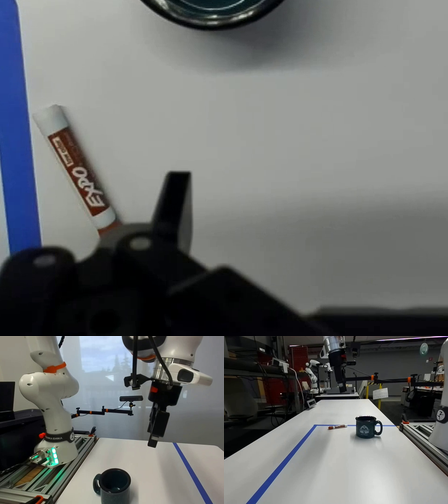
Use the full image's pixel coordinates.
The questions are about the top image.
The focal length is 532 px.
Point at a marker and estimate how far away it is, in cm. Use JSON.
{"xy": [77, 165], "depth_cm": 37.0}
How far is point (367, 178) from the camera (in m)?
0.390
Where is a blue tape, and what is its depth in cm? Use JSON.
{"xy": [0, 49], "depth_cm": 36.7}
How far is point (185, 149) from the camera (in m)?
0.383
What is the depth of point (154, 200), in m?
0.389
